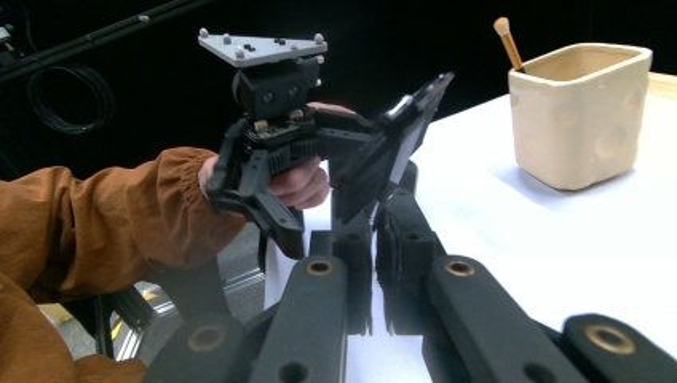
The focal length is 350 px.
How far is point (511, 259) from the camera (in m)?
0.28
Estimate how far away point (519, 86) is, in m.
0.32
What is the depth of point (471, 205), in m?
0.36
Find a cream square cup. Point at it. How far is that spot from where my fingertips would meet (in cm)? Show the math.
Where the fingertips would meet: pixel (365, 211), depth ≈ 11.2 cm
Cream square cup: pixel (578, 88), depth ≈ 26.8 cm
Ahead = object depth - fingertip depth = 26.8 - 11.2 = 15.6 cm
Right of the fingertips ≈ 17.9 cm
Down from the fingertips ≈ -8.6 cm
Total distance = √(ahead² + right² + down²) = √(15.6² + 17.9² + (-8.6)²) = 25.3 cm
